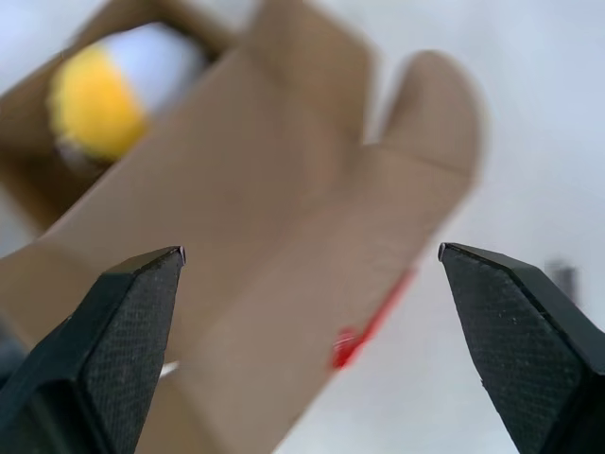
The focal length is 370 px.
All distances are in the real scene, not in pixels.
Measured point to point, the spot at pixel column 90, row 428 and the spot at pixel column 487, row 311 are seventy-seven millimetres apart.
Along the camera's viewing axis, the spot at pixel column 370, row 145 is two hundred twenty-six millimetres out.
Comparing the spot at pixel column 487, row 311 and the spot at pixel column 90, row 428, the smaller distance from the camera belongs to the spot at pixel column 90, row 428.
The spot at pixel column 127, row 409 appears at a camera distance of sixty-seven millimetres.
